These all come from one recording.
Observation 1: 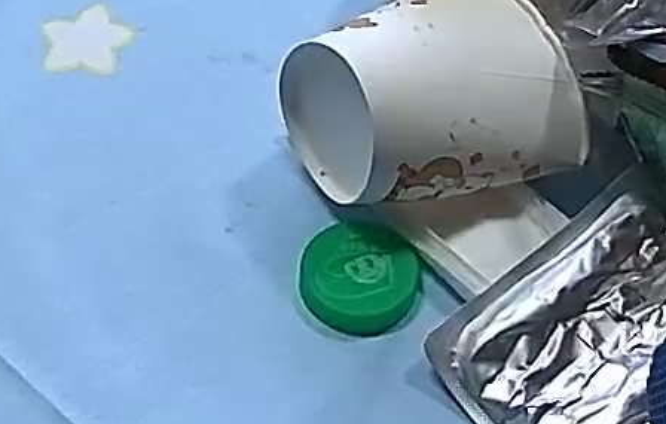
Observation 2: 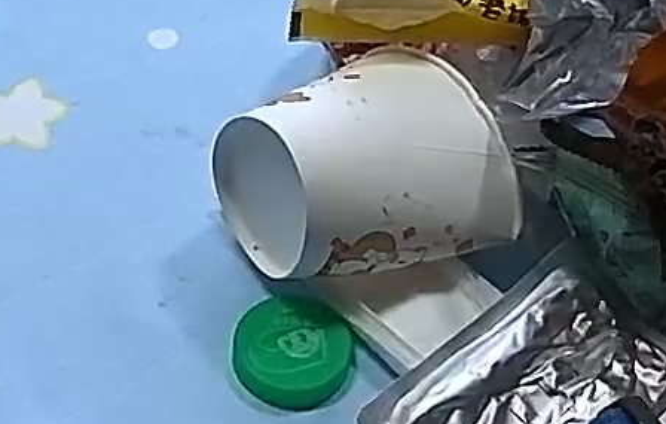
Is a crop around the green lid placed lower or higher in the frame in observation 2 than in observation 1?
lower

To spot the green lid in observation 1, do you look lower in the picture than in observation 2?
no

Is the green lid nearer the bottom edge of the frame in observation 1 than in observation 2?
no

